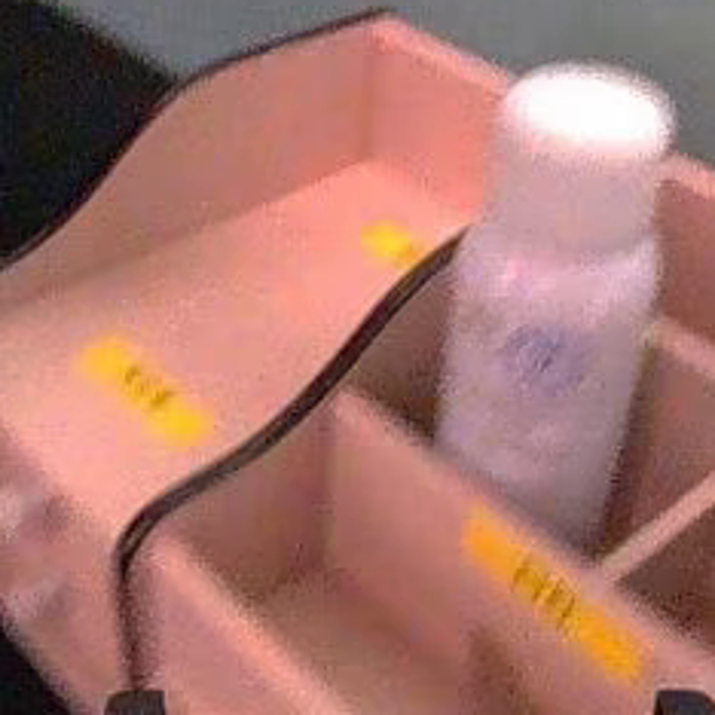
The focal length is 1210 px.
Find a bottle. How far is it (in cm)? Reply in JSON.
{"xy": [560, 255], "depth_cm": 24.4}
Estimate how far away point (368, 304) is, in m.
0.37
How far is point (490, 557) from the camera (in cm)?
27.4
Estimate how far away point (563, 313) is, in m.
0.25
